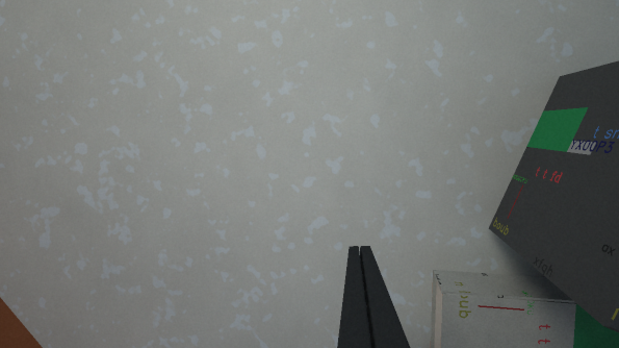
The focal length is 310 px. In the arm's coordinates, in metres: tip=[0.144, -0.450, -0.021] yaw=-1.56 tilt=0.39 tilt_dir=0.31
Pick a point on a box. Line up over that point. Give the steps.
Box: pixel (598, 195)
Where the gripper would land: (363, 201)
Offset right in the image: about 0.081 m
Offset up in the image: about 0.017 m
Image right, in the arm's axes = (cos(yaw), sin(yaw)) = (cos(-1.56), sin(-1.56)) = (0.011, -1.000)
Image up, in the arm's axes = (-sin(yaw), cos(yaw)) = (1.000, 0.011)
Move = offset right * image right + offset up * image up = 0.081 * (0.011, -1.000) + 0.017 * (1.000, 0.011) = (0.018, -0.081) m
Goal = tip + move = (0.144, -0.450) + (0.018, -0.081) = (0.162, -0.531) m
Length of the move = sqrt(0.018^2 + (-0.081)^2) = 0.083 m
Lined up before moving (within 0.02 m)? 0.083 >= 0.02, so no
